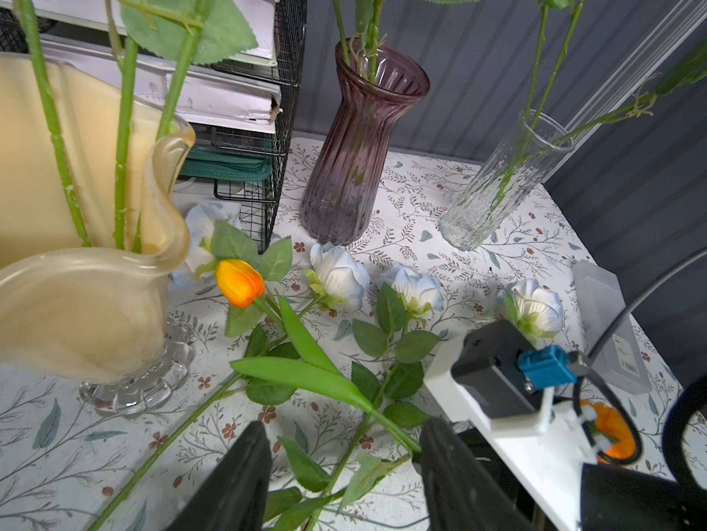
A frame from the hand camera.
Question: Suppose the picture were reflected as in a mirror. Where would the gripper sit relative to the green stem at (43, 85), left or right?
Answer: Left

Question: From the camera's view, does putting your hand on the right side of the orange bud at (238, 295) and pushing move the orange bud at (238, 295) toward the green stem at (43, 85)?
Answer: Yes

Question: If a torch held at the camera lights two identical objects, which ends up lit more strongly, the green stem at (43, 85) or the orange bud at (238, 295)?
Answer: The green stem

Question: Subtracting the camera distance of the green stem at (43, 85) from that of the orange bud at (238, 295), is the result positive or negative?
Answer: Positive

